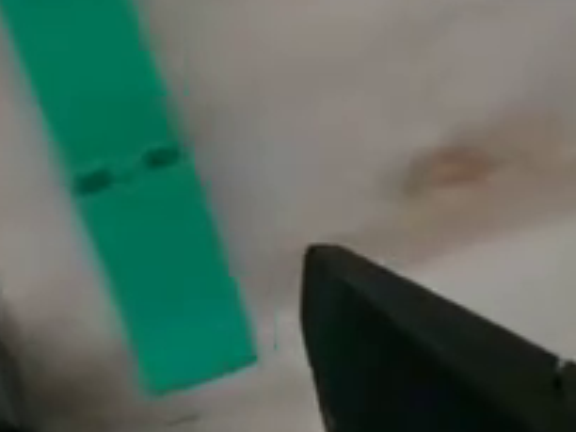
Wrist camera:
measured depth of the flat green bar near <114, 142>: 5 inches
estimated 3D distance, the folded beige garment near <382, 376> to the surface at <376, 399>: no folded beige garment visible
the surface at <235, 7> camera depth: 5 inches
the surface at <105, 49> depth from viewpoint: 5 inches
